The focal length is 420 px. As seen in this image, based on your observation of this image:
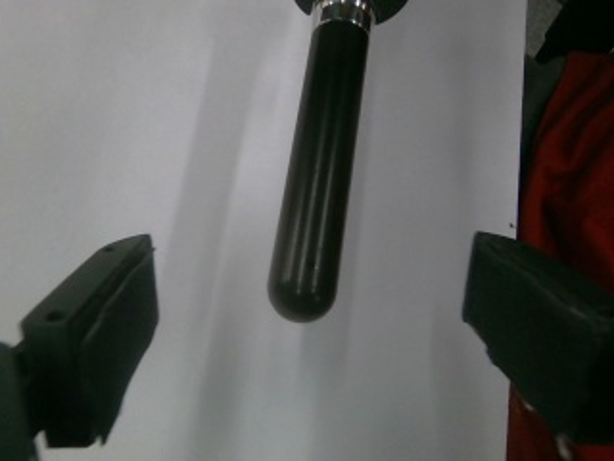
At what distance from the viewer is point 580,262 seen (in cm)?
22.7

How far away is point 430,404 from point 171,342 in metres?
0.10

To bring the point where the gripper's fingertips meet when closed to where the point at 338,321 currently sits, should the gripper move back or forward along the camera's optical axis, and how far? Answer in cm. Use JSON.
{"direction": "forward", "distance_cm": 4.6}

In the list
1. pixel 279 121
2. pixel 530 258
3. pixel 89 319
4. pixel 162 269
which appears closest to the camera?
pixel 89 319

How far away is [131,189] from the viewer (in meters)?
0.16

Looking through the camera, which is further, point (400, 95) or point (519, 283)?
point (400, 95)

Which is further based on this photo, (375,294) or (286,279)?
(375,294)

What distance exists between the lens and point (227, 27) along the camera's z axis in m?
0.19

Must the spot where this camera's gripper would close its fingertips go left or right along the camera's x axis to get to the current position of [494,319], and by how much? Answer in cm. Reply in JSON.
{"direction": "right", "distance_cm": 3.8}

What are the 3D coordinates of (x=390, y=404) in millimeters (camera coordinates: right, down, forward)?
(30, 63, 155)

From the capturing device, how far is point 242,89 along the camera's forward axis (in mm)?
180

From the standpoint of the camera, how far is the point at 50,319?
0.192 feet

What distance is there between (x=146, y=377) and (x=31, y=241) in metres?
0.07

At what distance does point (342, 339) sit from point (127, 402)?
8.1 centimetres

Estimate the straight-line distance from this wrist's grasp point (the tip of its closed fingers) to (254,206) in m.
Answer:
0.06

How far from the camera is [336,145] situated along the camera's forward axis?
0.330 feet

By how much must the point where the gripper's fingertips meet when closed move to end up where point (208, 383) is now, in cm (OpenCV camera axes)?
(-3.5, 4.7, 3.3)

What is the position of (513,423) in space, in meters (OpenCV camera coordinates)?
(0.107, 0.101, 0.226)

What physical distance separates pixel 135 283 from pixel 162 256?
8.1 centimetres

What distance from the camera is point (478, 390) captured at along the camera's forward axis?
16.1 cm

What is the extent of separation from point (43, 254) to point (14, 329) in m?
0.03

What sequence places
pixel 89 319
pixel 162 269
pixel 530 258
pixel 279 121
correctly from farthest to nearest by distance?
pixel 279 121
pixel 162 269
pixel 530 258
pixel 89 319

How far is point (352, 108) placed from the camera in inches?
4.20

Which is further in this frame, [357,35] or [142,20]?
[142,20]

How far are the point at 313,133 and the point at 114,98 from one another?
4.46 inches

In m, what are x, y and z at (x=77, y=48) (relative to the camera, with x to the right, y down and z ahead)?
(-0.101, -0.080, 0.174)

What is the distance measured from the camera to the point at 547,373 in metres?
0.07
